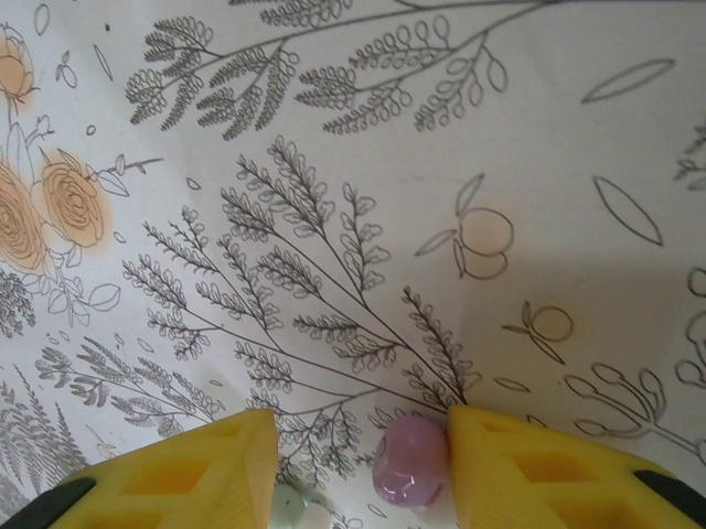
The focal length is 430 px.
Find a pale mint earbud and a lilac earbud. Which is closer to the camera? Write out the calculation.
Pale mint earbud: at (289, 507), depth ≈ 12.3 cm
Lilac earbud: at (410, 468), depth ≈ 9.0 cm
Comparison: 9.0 < 12.3
Closer to the camera: lilac earbud
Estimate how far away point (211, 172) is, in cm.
9.9
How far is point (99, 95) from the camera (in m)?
0.107
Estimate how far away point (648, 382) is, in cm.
7.3
